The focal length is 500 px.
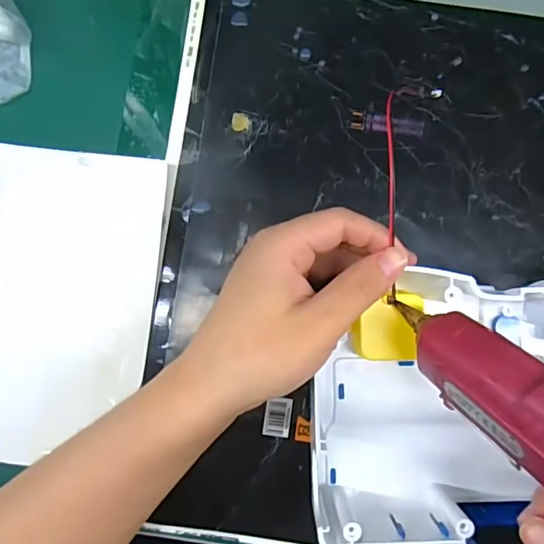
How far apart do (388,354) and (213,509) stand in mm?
147

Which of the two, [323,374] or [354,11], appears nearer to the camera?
[323,374]

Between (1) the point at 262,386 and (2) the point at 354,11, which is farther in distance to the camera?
(2) the point at 354,11

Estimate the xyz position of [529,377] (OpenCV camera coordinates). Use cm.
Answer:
(10.0, 4.1, 19.5)

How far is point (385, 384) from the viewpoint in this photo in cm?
29.4

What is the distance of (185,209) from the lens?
0.314 m

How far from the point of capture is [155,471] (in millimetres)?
240

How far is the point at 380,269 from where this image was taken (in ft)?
0.800

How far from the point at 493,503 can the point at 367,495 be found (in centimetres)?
7.1

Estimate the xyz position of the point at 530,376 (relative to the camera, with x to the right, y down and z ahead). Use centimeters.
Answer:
(10.0, 4.0, 19.5)

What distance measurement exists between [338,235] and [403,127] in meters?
0.121

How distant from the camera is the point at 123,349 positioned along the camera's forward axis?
0.313 metres

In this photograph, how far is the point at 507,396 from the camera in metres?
0.199

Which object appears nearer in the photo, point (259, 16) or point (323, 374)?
point (323, 374)

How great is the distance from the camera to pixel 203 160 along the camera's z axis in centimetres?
31.6

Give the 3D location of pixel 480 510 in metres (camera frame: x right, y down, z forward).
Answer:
(0.120, 0.137, 0.294)

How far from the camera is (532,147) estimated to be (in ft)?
1.061

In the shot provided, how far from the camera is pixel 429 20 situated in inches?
12.67

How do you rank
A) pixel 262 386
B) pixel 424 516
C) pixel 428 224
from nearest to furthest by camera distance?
1. pixel 262 386
2. pixel 424 516
3. pixel 428 224

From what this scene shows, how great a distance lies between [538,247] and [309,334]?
0.186 m

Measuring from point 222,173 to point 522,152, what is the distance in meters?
0.197

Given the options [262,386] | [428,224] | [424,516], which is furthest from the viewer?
[428,224]

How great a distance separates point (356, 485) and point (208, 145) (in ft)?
0.748
